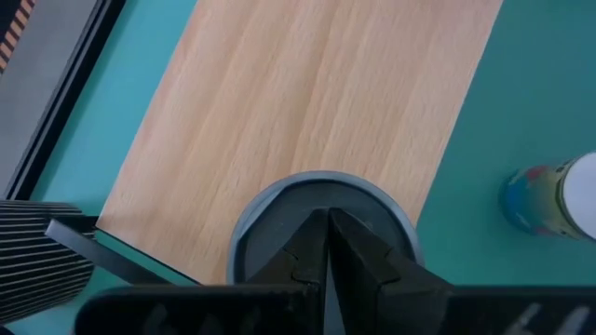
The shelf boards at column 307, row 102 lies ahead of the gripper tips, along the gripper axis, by 9 cm.
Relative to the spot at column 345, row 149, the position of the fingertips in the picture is lower.
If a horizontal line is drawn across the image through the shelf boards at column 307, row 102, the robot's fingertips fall below it.
